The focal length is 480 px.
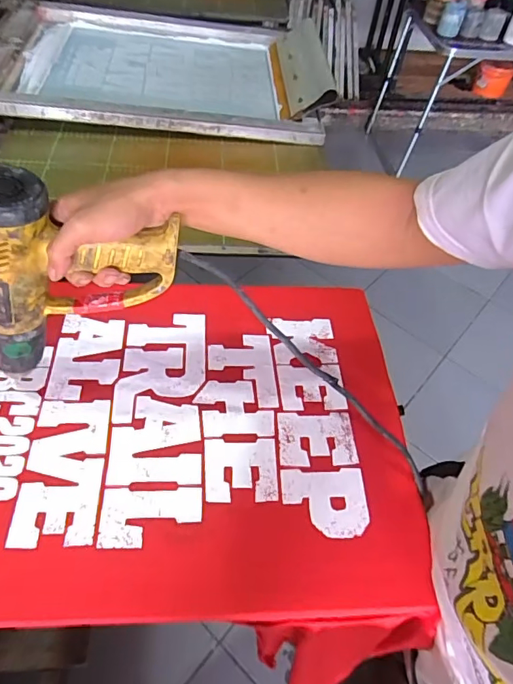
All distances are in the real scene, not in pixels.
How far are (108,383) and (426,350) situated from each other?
148.2cm

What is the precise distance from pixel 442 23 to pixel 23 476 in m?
2.334

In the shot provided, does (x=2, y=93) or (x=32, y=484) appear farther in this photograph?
(x=2, y=93)

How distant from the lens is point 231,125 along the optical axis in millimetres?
889

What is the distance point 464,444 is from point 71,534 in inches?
58.77

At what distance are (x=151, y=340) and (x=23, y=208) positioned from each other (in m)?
0.267

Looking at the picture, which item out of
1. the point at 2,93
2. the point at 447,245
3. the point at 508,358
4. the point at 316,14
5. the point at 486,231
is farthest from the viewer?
the point at 316,14

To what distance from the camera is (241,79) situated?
1064 millimetres

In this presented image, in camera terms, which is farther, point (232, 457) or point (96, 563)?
point (232, 457)

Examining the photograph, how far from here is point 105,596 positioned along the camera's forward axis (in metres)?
0.442

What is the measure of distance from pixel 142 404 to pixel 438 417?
142.5 cm

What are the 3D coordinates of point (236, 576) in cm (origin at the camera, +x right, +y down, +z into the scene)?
(-1.9, 21.5, 45.8)

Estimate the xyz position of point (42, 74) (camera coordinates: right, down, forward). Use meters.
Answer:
(-0.438, -0.550, 0.944)

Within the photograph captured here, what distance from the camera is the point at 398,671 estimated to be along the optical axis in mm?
583

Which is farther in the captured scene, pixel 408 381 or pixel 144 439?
pixel 408 381

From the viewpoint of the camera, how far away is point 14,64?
3.039 ft

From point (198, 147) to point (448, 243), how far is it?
654 millimetres

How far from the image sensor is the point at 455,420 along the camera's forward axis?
173.3 cm

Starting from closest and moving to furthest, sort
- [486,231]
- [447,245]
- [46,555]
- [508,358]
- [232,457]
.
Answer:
1. [486,231]
2. [447,245]
3. [46,555]
4. [232,457]
5. [508,358]

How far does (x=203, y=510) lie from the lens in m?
0.497

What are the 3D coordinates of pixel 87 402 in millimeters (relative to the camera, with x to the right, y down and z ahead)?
(-193, 68, 550)

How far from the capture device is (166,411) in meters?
0.556

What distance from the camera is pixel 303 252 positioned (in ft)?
1.518
